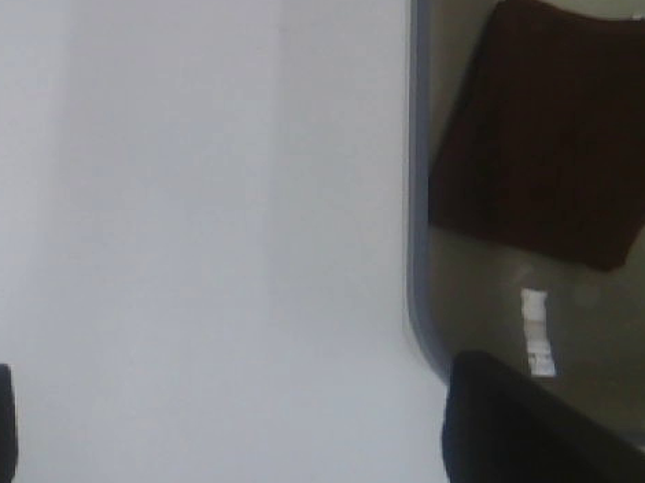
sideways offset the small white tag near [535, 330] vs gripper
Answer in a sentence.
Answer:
To be in line with the small white tag near [535, 330], the fingertips should slide 19.7 centimetres to the right.
